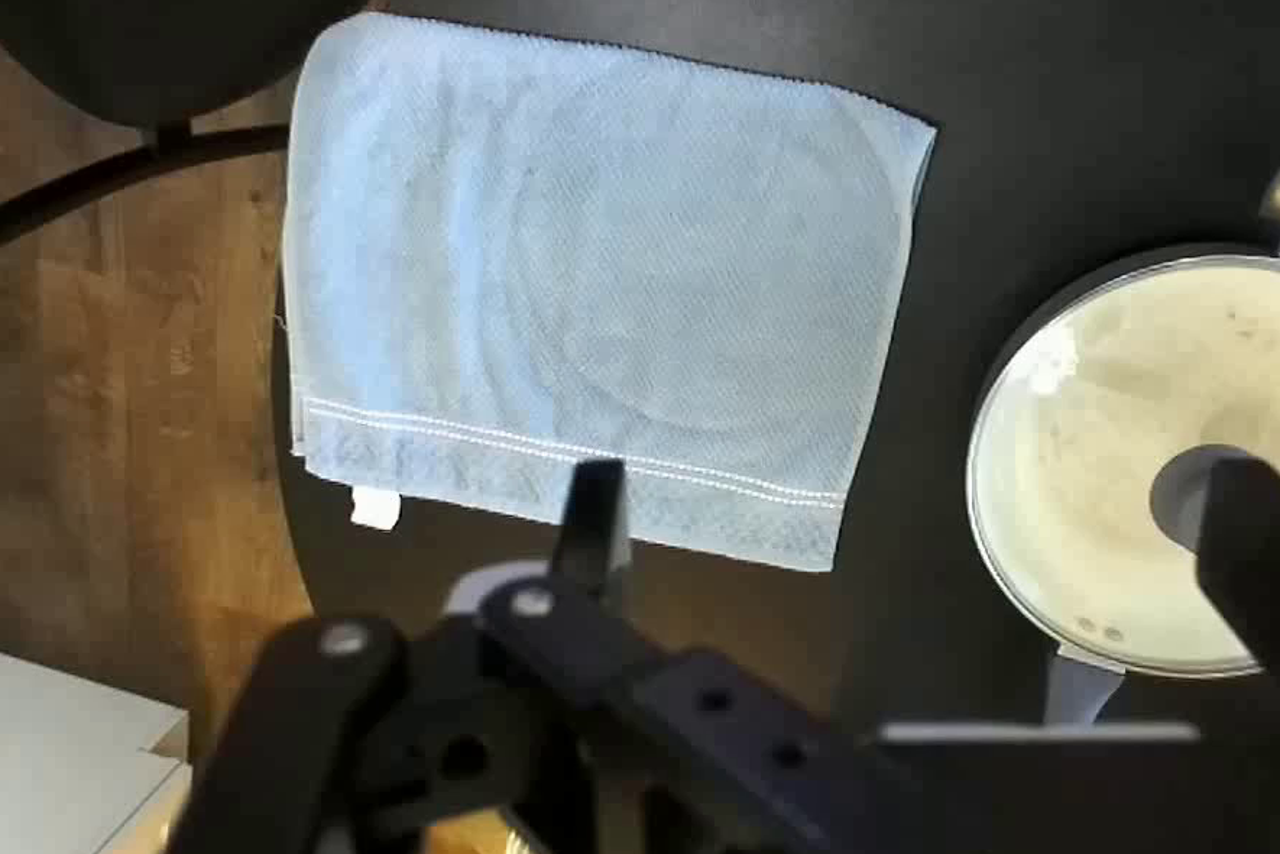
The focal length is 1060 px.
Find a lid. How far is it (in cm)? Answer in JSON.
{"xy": [1225, 352], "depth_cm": 64.9}
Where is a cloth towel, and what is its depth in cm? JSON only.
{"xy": [602, 222], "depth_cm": 69.4}
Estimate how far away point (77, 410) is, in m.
2.12
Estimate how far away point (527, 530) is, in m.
0.79
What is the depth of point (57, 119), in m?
1.85
